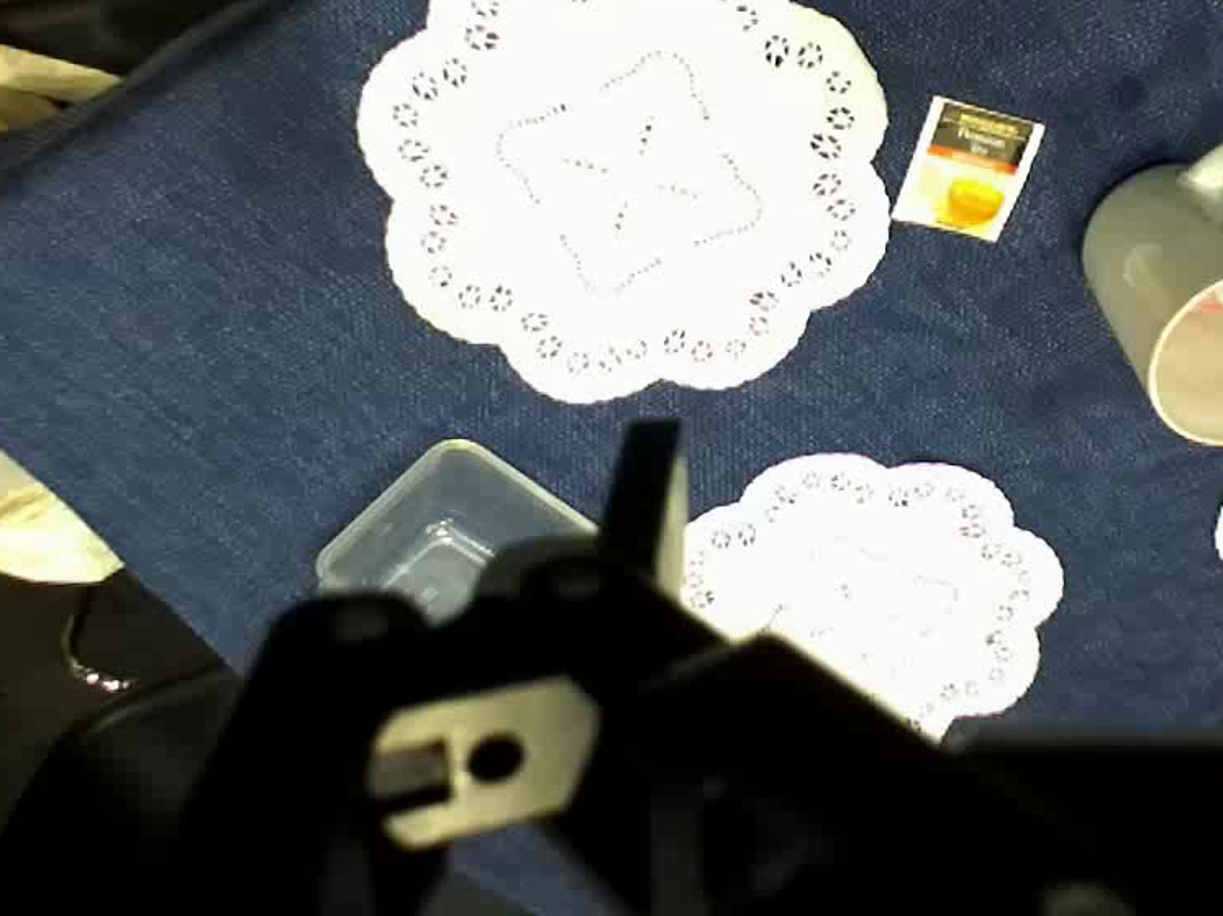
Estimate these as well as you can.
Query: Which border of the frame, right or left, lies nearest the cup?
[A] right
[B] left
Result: [A] right
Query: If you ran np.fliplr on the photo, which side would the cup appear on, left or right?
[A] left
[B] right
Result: [A] left
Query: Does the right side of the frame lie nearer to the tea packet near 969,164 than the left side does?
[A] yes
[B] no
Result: [A] yes
